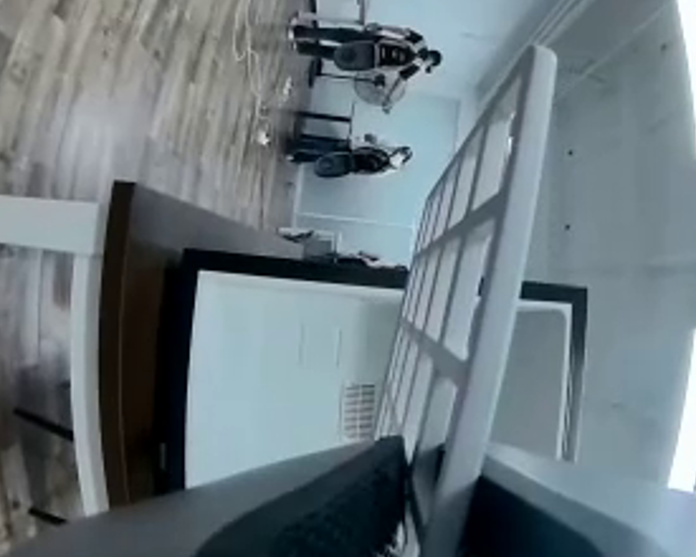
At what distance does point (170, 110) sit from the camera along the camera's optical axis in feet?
5.41

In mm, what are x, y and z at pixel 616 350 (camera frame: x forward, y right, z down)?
(3132, 2597, 755)

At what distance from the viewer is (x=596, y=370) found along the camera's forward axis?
133.99 inches

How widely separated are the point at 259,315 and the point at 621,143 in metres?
4.22

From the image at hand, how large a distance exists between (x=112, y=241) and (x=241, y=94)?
2599 millimetres

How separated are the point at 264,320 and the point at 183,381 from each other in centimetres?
19.1

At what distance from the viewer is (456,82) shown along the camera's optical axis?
4.76 m

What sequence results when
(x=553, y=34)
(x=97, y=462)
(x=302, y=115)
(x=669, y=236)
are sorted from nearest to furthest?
(x=97, y=462) → (x=669, y=236) → (x=553, y=34) → (x=302, y=115)

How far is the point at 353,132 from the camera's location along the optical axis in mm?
4729

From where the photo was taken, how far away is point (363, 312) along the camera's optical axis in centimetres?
57.7

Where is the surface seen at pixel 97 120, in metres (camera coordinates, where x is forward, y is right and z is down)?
(1.167, -0.874, -0.520)

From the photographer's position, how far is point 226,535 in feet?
0.21

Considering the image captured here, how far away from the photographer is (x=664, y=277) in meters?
2.58

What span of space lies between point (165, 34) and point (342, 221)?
3.38 metres

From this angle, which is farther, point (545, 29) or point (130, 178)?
point (545, 29)

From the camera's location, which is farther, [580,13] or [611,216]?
[611,216]

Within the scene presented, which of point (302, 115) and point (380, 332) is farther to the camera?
point (302, 115)

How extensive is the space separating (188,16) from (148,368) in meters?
1.86

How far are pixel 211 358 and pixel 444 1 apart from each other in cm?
449.4

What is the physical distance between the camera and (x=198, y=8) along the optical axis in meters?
1.62

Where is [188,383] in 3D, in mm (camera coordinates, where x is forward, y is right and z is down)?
(370, -159, 104)

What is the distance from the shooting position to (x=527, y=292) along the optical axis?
38.4cm

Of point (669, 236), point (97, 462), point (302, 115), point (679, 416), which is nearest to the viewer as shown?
point (97, 462)
